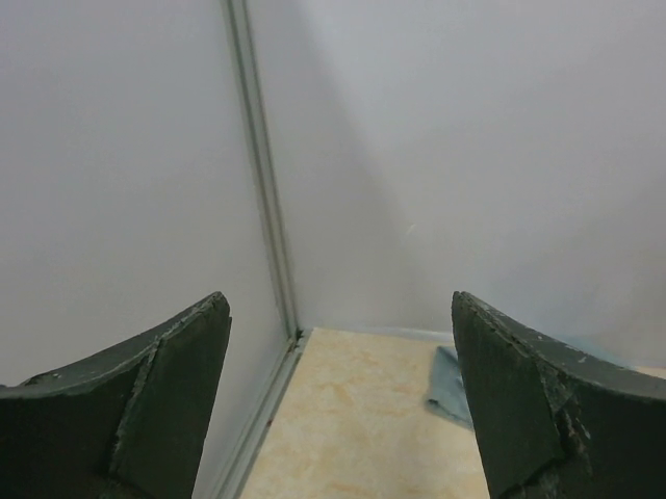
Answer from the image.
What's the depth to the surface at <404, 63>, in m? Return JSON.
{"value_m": 0.595}
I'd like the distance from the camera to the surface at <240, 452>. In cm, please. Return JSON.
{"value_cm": 67.5}
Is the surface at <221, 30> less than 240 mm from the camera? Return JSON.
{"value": false}
